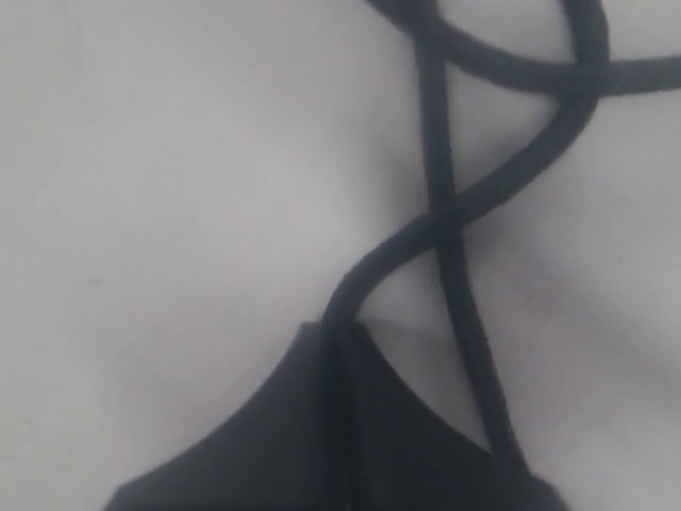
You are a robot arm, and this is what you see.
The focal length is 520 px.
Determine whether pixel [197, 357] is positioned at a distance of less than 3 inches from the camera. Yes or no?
no

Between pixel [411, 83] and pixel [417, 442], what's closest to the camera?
pixel [417, 442]

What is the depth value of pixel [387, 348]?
approx. 4.9 inches

